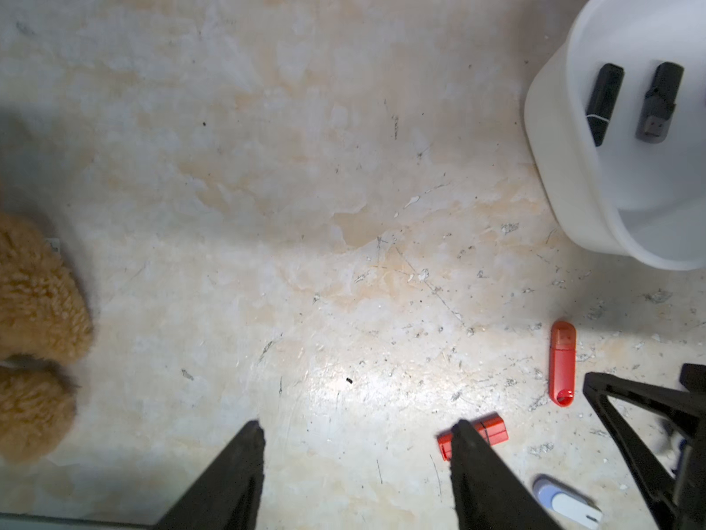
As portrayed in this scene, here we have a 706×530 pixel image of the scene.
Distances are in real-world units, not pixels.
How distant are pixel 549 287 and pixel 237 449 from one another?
0.816 ft

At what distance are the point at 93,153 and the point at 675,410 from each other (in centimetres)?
37.8

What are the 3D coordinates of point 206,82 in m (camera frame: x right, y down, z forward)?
(-0.109, -0.129, 0.229)

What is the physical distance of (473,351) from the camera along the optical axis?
236 millimetres

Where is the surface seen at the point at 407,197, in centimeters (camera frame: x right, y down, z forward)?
(4.3, -4.9, 23.1)

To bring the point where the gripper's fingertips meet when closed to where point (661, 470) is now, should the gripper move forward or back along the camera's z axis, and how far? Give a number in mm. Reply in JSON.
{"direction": "forward", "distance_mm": 43}

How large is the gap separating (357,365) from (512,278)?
0.14m

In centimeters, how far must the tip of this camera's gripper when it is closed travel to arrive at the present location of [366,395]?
15.1

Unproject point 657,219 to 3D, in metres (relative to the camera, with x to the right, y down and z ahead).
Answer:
(0.251, -0.035, 0.230)

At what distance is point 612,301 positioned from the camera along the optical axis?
0.23 metres

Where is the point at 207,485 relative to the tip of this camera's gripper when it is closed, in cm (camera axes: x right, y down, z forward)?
(-3.5, -0.9, -3.4)

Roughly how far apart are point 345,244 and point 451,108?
129mm

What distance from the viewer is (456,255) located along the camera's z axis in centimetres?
23.2

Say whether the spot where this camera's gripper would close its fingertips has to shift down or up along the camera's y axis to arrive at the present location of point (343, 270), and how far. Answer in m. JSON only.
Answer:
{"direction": "up", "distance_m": 0.046}

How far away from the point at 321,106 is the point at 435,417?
24.8cm

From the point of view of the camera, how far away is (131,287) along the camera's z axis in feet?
0.78

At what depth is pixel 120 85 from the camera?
23.0 cm

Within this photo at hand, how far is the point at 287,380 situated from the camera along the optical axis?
239mm

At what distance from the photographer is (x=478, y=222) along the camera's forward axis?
231 mm

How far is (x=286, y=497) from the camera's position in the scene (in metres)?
0.24

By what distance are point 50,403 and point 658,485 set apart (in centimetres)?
36.3

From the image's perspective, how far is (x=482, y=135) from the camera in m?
0.23

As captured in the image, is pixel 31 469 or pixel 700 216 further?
pixel 31 469
